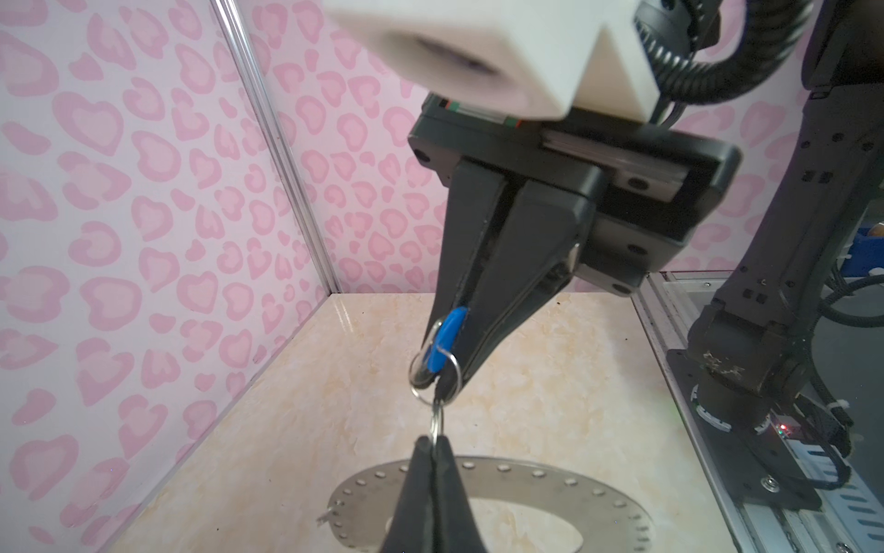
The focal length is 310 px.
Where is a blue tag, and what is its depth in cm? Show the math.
Location: (449, 329)
Edge pixels: (432, 372), (457, 308)
Size in pixels = √((457 - 432)² + (372 - 308)²) = 69 px
True size ≈ 2.3 cm
Distance from the camera = focal length × true size / size in pixels = 310 × 2.3 / 69 = 10.3 cm
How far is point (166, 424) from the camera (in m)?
0.501
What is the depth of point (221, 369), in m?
0.591
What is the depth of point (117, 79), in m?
0.459
